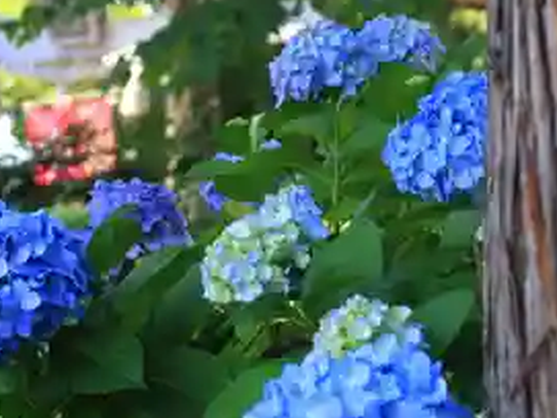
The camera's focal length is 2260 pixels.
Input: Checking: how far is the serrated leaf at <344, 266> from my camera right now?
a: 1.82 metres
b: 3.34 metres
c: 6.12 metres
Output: a
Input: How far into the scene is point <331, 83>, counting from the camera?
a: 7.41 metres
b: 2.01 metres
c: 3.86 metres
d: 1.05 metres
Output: b
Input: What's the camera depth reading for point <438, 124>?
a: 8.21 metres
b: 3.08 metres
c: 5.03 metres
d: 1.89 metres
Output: d
